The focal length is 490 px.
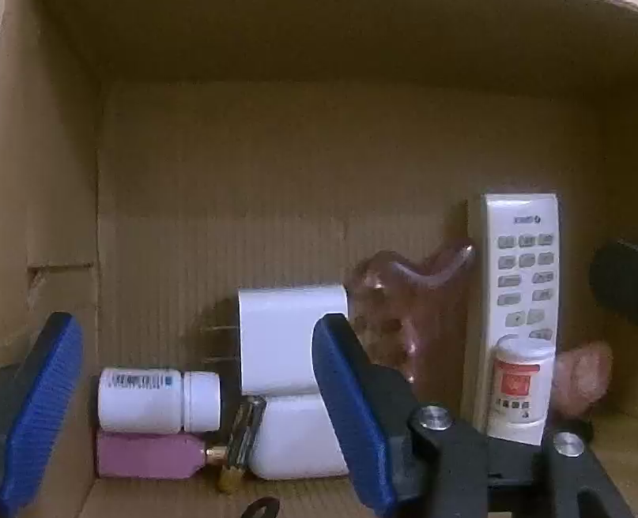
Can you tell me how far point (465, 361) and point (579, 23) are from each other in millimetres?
148

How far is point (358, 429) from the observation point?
0.089m

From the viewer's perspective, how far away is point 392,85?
210 mm

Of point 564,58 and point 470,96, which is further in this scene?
point 470,96

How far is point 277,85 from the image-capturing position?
0.199 meters

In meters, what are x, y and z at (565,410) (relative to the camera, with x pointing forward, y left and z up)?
(0.224, -0.132, -0.080)

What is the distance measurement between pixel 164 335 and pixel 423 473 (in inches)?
5.57

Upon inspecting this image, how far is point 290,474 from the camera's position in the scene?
18.9 cm

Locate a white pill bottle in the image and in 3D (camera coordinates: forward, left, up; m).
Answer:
(160, 398), at (0.170, 0.056, -0.053)

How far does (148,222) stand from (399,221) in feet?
0.352

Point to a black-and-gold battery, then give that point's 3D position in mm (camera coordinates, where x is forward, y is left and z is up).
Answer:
(239, 446), at (183, 28, -75)

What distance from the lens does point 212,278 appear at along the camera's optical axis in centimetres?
19.6

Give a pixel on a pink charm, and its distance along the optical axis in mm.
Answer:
(587,366), 226 mm

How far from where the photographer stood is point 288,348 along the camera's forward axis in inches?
7.03

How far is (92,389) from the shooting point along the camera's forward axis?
0.567 feet

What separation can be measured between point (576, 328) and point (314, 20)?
0.205m

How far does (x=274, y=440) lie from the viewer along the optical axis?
0.185 meters

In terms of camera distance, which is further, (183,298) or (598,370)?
(598,370)

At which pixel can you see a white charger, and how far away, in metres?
(284, 335), 0.178 metres

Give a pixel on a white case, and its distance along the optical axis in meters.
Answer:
(297, 435), 0.187 meters

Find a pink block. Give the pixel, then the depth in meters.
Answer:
(152, 454), 0.177 meters

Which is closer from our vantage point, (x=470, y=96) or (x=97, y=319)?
(x=97, y=319)

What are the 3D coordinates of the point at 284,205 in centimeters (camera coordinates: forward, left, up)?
(20.1, 1.4, 2.2)
